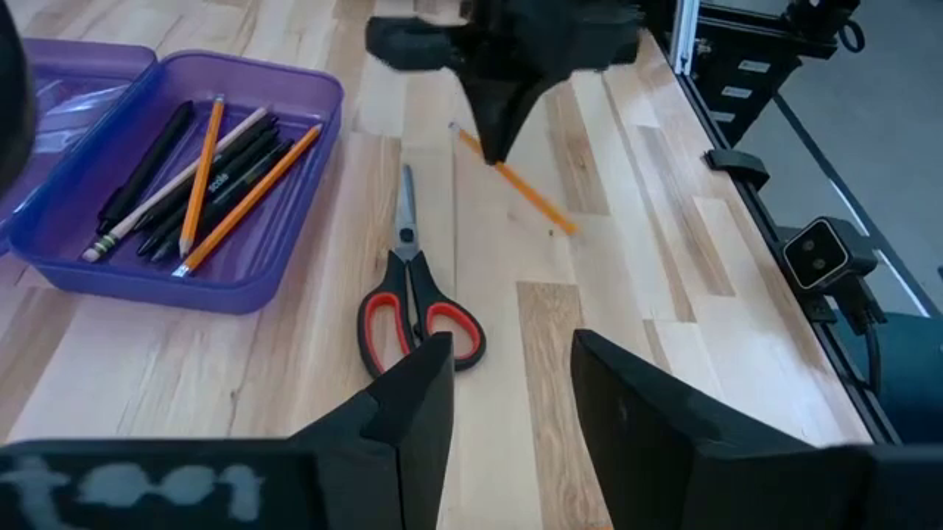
wrist cam: the orange pencil located at [201, 181] above or below the jaws' center line, how far
A rough figure will do.
=> About 2 mm up.
side-to-side offset of the scissors from fingertips
A rough figure will do.
=> Just about 59 mm left.
The orange pencil located at [201, 181], left or right of the fingertips, and how much? A rough figure will do.
=> 195 mm left.
How far to go forward till I'm level with the orange pencil located at [201, 181]? A rough figure will do.
=> Around 223 mm to go.
Along the line the hand is pointing, how far ahead of the fingertips does the scissors lie? A rough figure will do.
=> Estimated 214 mm.
